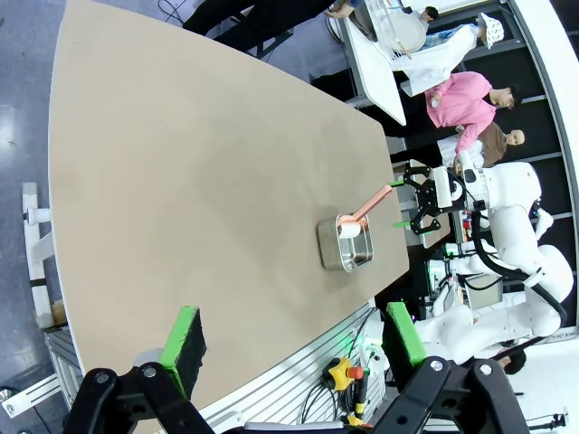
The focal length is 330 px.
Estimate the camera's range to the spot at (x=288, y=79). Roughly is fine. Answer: 72 centimetres
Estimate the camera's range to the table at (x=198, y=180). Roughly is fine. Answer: 47 centimetres
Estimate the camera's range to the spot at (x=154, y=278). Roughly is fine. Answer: 38 centimetres
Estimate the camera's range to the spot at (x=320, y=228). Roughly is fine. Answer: 70 centimetres
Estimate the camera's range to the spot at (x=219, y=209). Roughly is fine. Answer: 50 centimetres
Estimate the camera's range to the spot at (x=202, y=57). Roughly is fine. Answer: 51 centimetres
